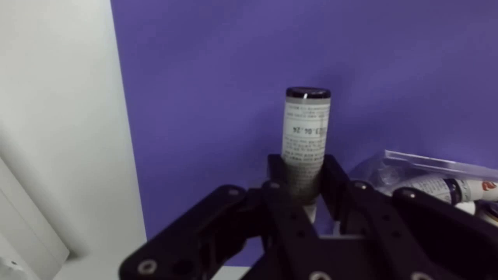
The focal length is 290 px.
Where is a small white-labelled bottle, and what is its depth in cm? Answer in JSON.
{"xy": [307, 124], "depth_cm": 14.8}
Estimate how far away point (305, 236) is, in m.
0.087
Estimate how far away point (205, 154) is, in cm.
22.8
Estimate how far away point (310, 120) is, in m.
0.147
